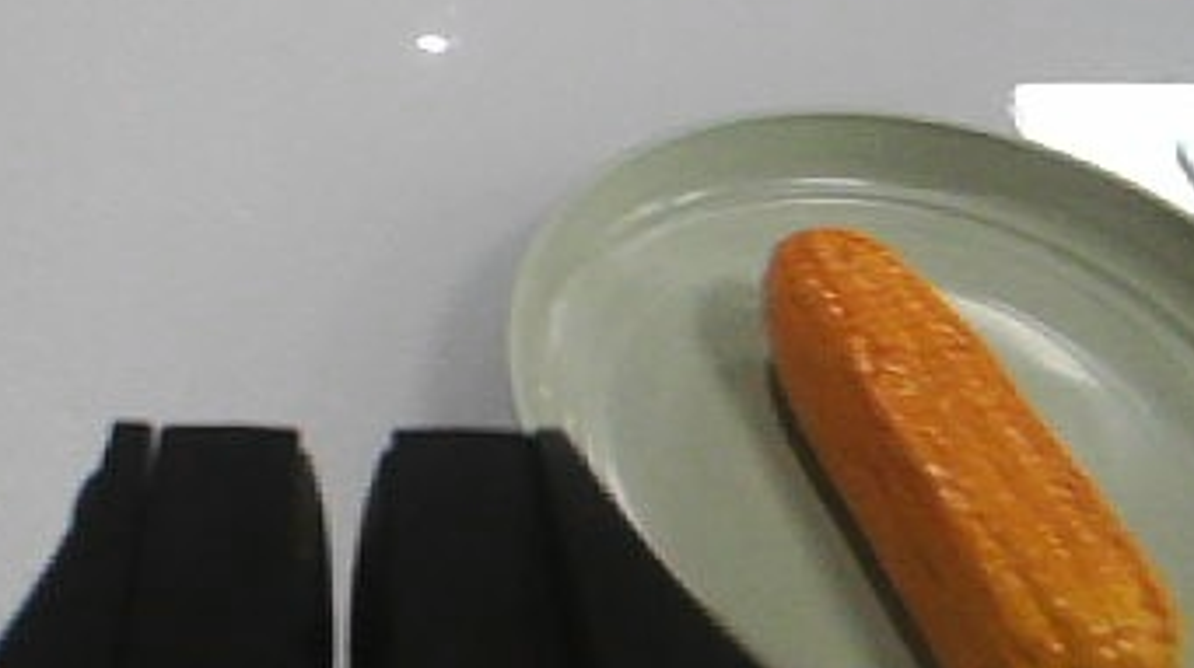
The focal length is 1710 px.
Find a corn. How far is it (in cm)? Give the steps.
Location: (1048, 617)
Endpoints: (872, 555), (1049, 429)
Size in the image = sqrt((1049 - 872)**2 + (555 - 429)**2) = 217 px
Real size ~ 4.5 cm
Depth = focal length * real size / size in the image = 1710 * 4.5 / 217 = 35.5 cm
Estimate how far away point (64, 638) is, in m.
0.09
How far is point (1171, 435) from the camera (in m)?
0.41
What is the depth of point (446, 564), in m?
0.10
